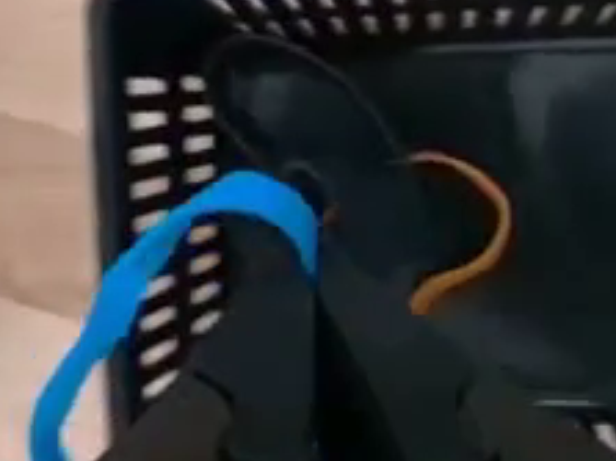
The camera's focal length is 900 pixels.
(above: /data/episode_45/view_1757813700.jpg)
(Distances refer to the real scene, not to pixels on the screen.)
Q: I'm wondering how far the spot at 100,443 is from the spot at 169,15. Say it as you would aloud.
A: Five inches
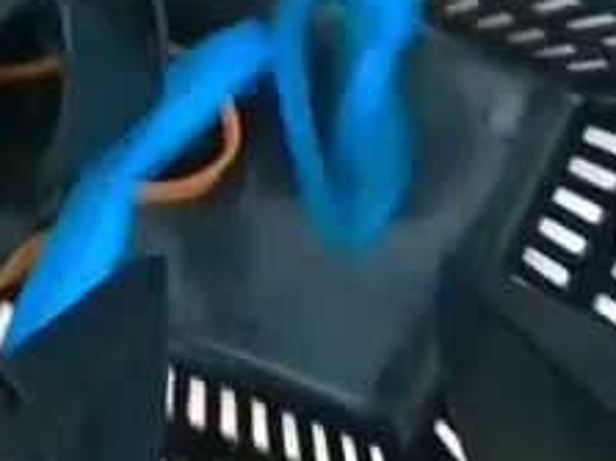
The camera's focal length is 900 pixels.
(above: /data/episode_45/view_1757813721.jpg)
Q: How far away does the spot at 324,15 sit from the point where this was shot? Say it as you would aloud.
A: Six inches
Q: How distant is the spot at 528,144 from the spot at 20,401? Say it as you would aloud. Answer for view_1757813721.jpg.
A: Six inches
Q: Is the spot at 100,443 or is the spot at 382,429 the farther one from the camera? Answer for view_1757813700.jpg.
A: The spot at 100,443
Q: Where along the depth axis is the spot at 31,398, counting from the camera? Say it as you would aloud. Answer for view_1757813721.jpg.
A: Three inches
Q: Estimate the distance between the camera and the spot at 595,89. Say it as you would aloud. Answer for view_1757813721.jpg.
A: Seven inches
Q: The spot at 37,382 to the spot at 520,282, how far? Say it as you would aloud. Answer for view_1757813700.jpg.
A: Five inches
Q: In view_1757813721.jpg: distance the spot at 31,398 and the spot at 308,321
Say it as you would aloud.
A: Five inches
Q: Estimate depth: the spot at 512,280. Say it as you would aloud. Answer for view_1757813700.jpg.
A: Eight inches
